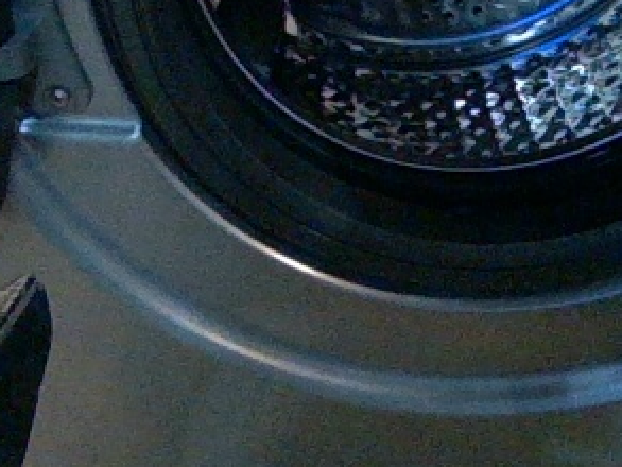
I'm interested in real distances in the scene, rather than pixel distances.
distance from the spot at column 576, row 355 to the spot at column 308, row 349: 148 mm
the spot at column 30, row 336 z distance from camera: 95 mm
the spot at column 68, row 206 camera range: 420 mm
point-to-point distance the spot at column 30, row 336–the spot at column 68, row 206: 338 mm
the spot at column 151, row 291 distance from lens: 450 mm
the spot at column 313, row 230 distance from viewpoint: 443 mm
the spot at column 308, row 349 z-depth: 477 mm
